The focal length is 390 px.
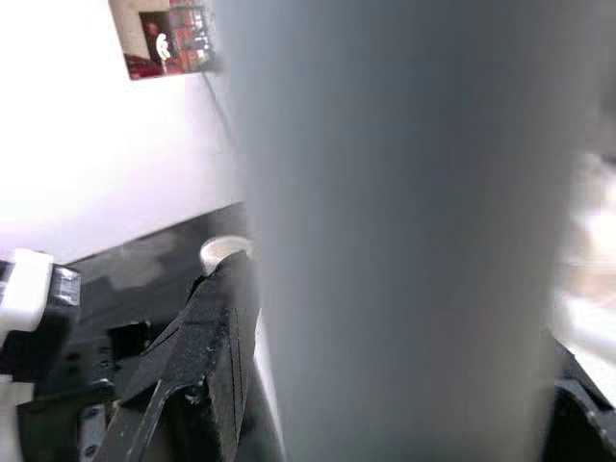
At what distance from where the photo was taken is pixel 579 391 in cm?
6.2

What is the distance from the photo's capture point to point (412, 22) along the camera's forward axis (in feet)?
0.136

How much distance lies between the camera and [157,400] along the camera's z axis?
0.058 m

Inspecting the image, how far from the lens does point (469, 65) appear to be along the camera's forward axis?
43 mm

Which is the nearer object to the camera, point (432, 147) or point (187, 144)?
point (432, 147)

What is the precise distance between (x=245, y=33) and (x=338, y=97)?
0.013 meters

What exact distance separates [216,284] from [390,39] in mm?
59

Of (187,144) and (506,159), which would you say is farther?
(187,144)

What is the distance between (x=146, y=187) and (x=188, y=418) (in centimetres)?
81.9

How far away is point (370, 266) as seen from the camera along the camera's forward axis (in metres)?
0.053

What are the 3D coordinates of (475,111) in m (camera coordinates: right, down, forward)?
(0.019, -0.013, 0.045)

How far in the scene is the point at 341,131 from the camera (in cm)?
4.7

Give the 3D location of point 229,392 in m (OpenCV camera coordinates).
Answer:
(-0.014, 0.029, 0.069)

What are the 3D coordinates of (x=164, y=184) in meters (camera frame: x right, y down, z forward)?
(-0.305, -0.091, 0.822)

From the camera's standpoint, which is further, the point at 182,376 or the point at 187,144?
the point at 187,144

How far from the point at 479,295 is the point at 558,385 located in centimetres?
2.4

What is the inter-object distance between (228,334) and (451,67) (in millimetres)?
54

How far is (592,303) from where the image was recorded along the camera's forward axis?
0.336 m

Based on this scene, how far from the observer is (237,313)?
7.4 centimetres

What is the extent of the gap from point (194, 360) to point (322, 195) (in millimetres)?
35

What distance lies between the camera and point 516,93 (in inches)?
1.76
